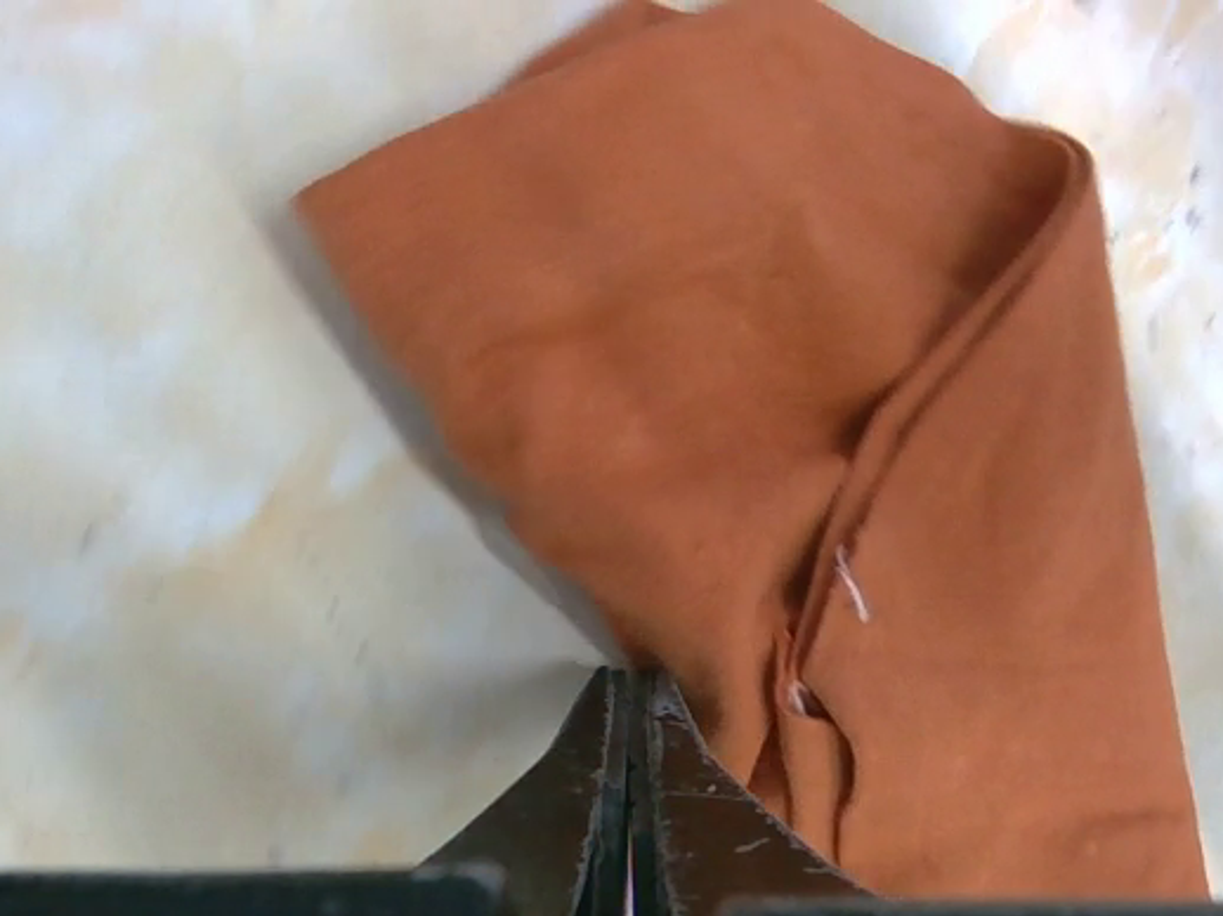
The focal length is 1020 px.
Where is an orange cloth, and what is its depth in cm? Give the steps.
Position in the image: (721, 270)
Opposite edges: (617, 634), (1113, 306)
Size in the image = sqrt((1113 - 617)^2 + (634 - 306)^2) = 595 px
Actual size: about 9.5 cm
Distance = focal length * actual size / size in the image = 1020 * 9.5 / 595 = 16.3 cm
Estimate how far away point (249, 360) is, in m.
0.135
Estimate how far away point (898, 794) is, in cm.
16.0
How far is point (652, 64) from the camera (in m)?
0.142
